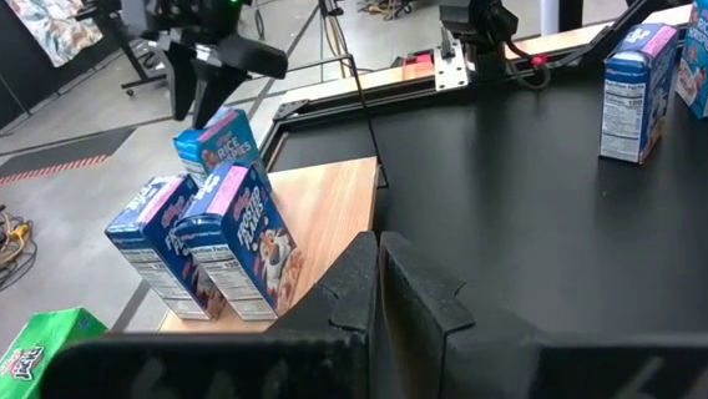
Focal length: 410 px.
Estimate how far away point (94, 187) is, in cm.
271.4
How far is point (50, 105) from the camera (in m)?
4.751
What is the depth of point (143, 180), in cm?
257.9
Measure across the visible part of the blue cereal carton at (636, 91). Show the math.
Actual span ~ 13.6 cm
Opposite edges: (629, 160), (644, 24)
Span in pixels = sqrt((644 - 629)**2 + (160 - 24)**2) = 137 px
